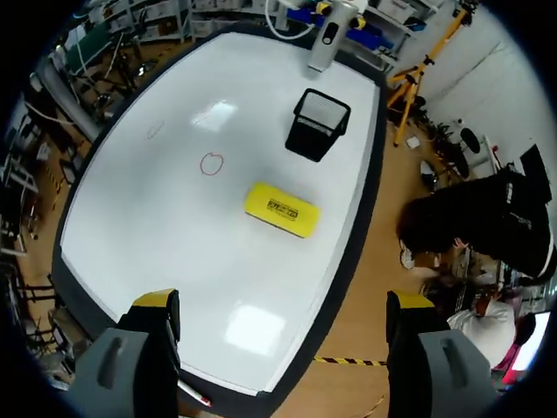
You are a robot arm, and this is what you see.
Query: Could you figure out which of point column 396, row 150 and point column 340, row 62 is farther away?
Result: point column 396, row 150
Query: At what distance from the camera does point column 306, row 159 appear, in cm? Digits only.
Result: 32.4
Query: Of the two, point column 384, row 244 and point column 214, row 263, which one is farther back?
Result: point column 384, row 244
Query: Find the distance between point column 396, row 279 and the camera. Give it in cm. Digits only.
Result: 112.9
